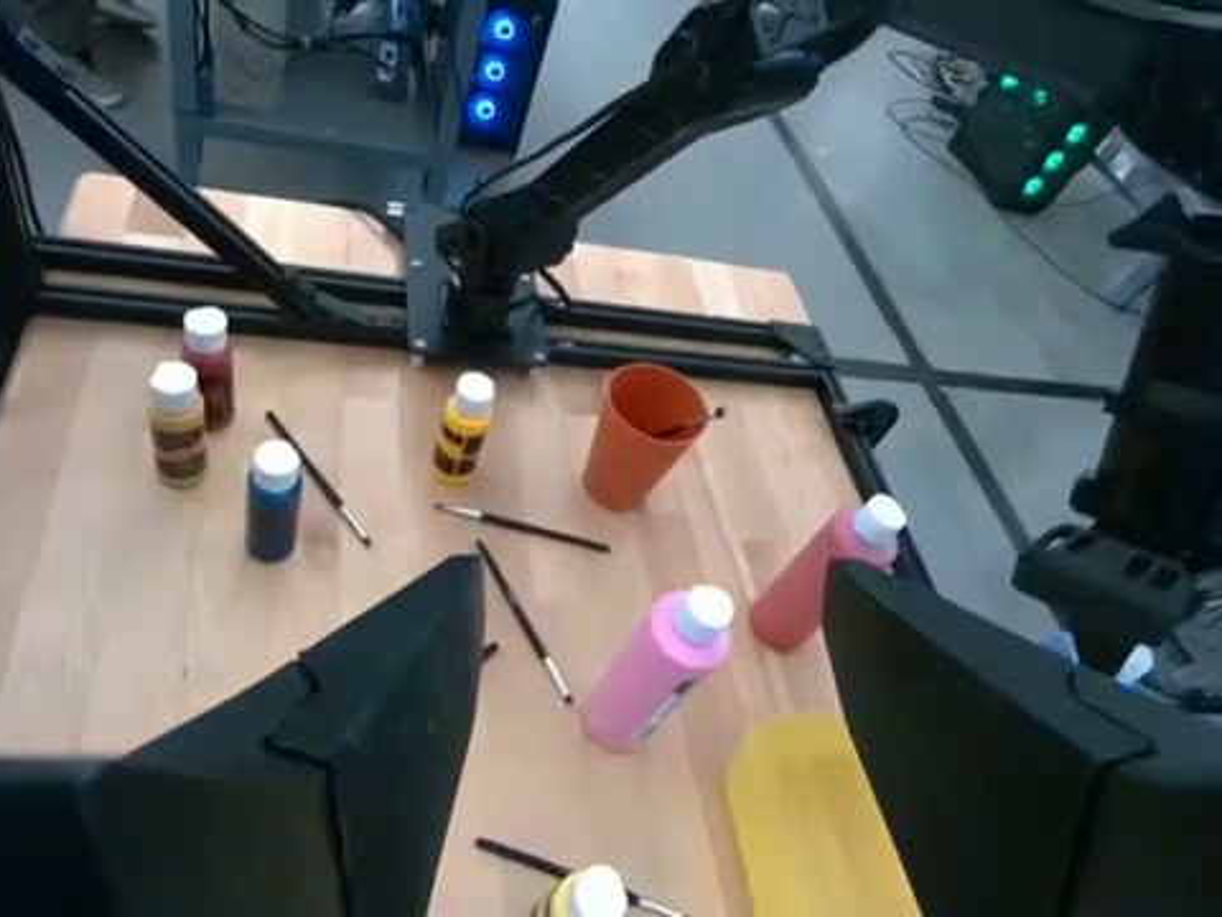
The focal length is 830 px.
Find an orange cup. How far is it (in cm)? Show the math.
Pixel: (650, 396)
Edge pixels: (630, 507), (663, 368)
Apparent size = sqrt((663 - 630)^2 + (507 - 368)^2) = 143 px
True size ≈ 11.6 cm
Depth = focal length * true size / apparent size = 830 * 11.6 / 143 = 67.3 cm
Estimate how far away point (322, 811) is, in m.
0.057
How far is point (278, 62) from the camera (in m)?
2.086
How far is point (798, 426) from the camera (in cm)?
82.4
